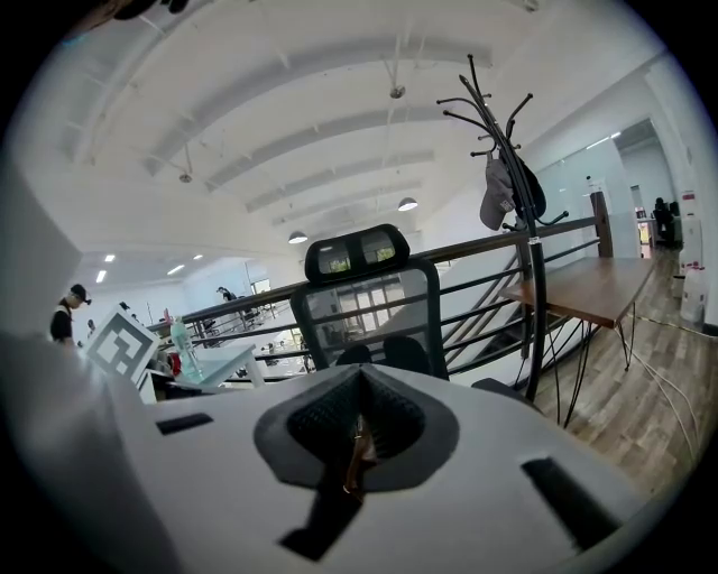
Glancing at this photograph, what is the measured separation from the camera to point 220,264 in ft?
17.50

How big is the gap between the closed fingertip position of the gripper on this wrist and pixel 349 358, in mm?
464

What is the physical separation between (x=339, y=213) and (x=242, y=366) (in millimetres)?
5258

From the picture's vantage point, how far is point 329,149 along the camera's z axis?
9.964 ft

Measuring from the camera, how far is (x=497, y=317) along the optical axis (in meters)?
2.11

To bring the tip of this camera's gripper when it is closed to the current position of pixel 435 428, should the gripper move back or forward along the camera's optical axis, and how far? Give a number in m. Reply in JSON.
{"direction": "back", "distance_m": 0.062}

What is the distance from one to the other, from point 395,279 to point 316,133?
11.785 ft

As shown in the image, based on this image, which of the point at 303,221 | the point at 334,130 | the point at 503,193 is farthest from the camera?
the point at 303,221

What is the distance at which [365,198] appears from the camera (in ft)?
15.74

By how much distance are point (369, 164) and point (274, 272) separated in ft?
16.20

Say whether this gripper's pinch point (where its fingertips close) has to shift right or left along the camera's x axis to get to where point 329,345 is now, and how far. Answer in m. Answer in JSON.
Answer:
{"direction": "left", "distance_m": 0.095}

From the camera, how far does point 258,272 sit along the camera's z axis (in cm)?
593.3

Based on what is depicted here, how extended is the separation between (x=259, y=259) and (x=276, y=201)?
2564 millimetres

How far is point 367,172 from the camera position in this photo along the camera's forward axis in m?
3.86

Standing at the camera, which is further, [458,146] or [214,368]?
[458,146]

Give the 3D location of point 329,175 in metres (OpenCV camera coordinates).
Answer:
(-0.781, -2.748, 3.862)

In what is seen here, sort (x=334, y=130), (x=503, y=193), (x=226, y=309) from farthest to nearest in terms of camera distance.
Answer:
(x=334, y=130), (x=226, y=309), (x=503, y=193)

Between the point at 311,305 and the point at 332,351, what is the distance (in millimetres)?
172

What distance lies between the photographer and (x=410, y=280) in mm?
558

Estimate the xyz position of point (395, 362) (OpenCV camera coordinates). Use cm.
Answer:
(11.6, 26.1, 51.2)

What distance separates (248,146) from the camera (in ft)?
7.52

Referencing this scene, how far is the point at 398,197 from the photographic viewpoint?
4961mm

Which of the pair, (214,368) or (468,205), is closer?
(214,368)

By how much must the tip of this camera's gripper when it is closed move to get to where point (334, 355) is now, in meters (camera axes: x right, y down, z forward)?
(-0.076, 0.192, 0.424)

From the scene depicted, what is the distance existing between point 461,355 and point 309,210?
5270 mm

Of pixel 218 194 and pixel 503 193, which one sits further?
pixel 218 194

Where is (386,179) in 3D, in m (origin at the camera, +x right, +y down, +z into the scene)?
(0.749, -2.884, 4.276)
